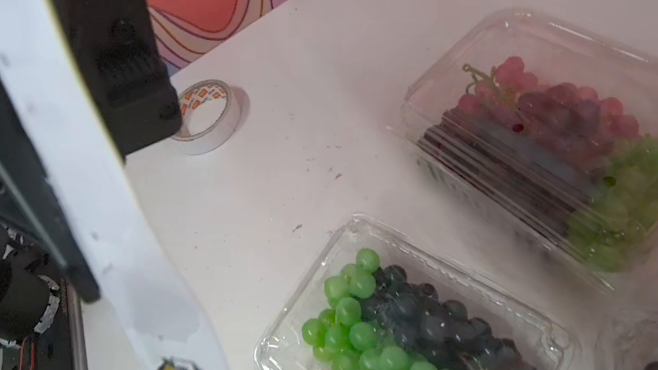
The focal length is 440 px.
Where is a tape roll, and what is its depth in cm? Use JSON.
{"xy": [208, 102], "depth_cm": 54.9}
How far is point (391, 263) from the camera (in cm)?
35.0
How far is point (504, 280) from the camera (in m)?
0.341
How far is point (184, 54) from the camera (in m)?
0.707
